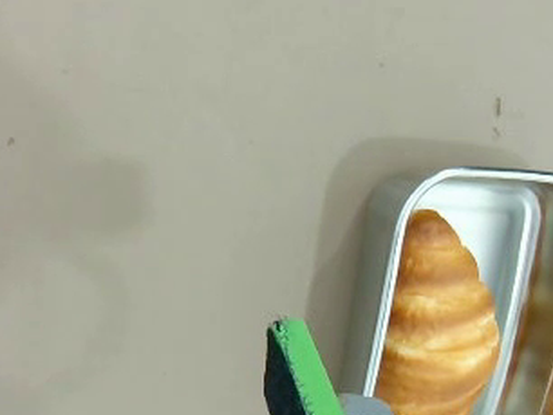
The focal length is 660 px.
Question: Roughly how far is the open container near 512,230 from the spot at 253,311 in the actual scene? Tell me briefly.
Answer: Going straight from the open container near 512,230 to the spot at 253,311 covers 15.4 cm.

Question: Roughly how far is the spot at 192,71 from the spot at 456,62 in the actual scene? Tell me briefly.
Answer: Going straight from the spot at 192,71 to the spot at 456,62 covers 13.9 cm.

Question: Roughly how far is the spot at 302,239 from the spot at 107,230 in the actual scene? Tell me briefly.
Answer: Going straight from the spot at 302,239 to the spot at 107,230 covers 9.6 cm.

